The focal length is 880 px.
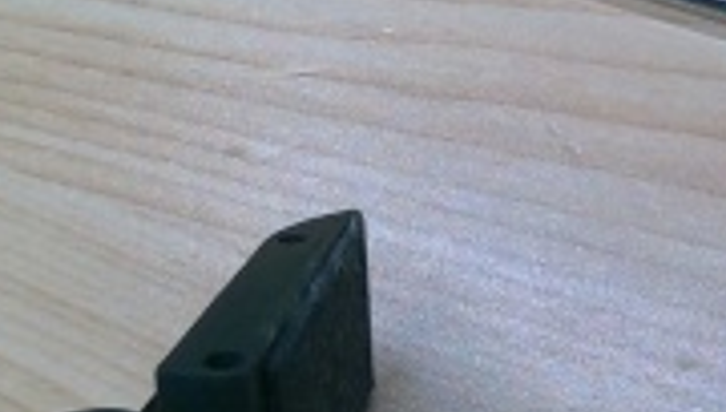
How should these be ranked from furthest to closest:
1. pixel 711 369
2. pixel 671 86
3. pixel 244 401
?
pixel 671 86
pixel 711 369
pixel 244 401

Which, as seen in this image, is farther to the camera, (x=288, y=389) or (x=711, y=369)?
(x=711, y=369)

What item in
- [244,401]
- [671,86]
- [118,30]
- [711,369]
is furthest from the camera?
[118,30]

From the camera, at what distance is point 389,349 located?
10.8 centimetres

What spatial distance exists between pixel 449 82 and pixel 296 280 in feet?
0.19

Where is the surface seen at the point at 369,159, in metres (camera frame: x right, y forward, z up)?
(0.001, 0.123, 0.006)

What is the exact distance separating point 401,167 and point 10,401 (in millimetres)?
56

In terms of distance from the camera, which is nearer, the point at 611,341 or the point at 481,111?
the point at 611,341

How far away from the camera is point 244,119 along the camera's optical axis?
131 mm

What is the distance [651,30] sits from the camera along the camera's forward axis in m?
0.13

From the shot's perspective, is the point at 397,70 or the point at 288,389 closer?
the point at 288,389

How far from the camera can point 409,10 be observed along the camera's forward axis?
0.14m

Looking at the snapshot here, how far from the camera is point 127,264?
0.12m

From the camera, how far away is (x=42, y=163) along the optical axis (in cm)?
13.2

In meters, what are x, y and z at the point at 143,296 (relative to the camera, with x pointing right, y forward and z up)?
(-0.027, 0.118, -0.012)

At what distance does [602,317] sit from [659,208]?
1.8cm

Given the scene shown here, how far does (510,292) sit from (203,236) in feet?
0.14

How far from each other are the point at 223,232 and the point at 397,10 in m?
0.04

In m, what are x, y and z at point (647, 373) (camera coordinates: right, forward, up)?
(0.034, 0.100, -0.020)

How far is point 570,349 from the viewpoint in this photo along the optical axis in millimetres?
103

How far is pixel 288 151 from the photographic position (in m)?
0.13

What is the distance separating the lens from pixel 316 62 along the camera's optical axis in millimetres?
134
